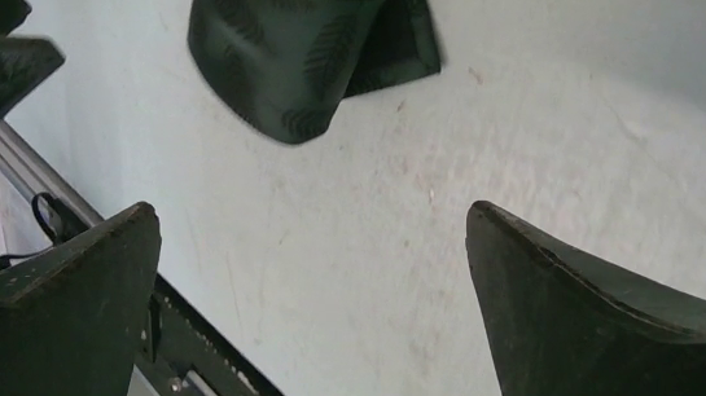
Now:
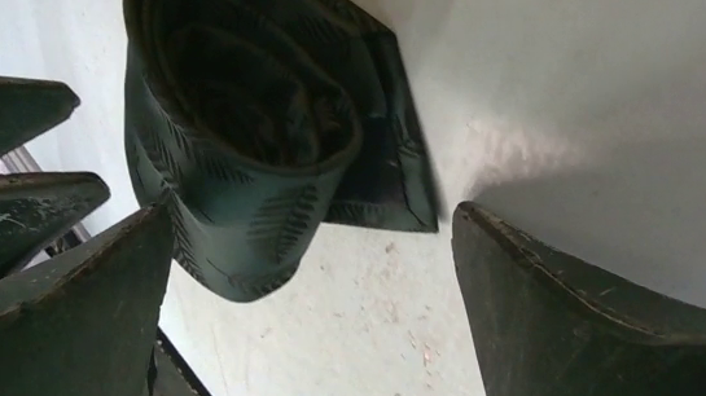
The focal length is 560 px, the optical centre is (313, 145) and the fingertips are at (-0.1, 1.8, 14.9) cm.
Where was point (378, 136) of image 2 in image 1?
[394, 3]
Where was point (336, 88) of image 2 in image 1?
out of view
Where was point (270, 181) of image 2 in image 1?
[328, 6]
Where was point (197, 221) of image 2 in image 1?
[259, 60]
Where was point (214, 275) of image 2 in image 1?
[269, 113]
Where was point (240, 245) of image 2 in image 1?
[296, 77]
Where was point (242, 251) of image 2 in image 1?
[297, 84]
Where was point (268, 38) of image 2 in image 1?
out of view
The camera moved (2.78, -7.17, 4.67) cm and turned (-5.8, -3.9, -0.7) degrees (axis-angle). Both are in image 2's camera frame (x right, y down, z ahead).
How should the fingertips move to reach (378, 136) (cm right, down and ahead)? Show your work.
Same point in image 1: (394, 3)
Lens distortion: small
Corrected for the turn = (394, 3) rotated by (5.8, 3.9, 0.7) degrees = (439, -60)
Disparity in y = -60 - 136 = -196 px
Pixels from centre = -60 - 145 = -205 px
Depth = (focal length · move down - pixels from centre · move ahead) / disparity = (560 · (-7.17) - (-205) · 4.67) / (-196) = (-4015.2 - (-957.35)) / (-196) = -3057.85 / (-196) = 15.6 cm
Right of the camera = (x - centre x) · depth / focal length = (378 - 313) · 15.6 / 560 = 1.8 cm
Down from the camera = (y - centre y) · depth / focal length = (136 - 145) · 15.6 / 560 = -0.3 cm
Offset = (right, down, depth) - fingertips = (1.8, -0.3, 15.6) - (-0.1, 1.8, 14.9) = (1.9, -2.1, 0.7) cm
Between the fingers? no
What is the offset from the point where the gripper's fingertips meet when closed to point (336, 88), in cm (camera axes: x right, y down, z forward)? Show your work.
Same point in image 1: out of view, so can't triangulate
Depth ≈ 15.6 cm
Right of the camera = (x - centre x) · depth / focal length = (336 - 313) · 15.6 / 560 = 0.6 cm
Down from the camera = (y - centre y) · depth / focal length = (88 - 145) · 15.6 / 560 = -1.6 cm
Offset = (right, down, depth) - fingertips = (0.6, -1.6, 15.6) - (-0.1, 1.8, 14.9) = (0.7, -3.4, 0.7) cm
Between the fingers? no
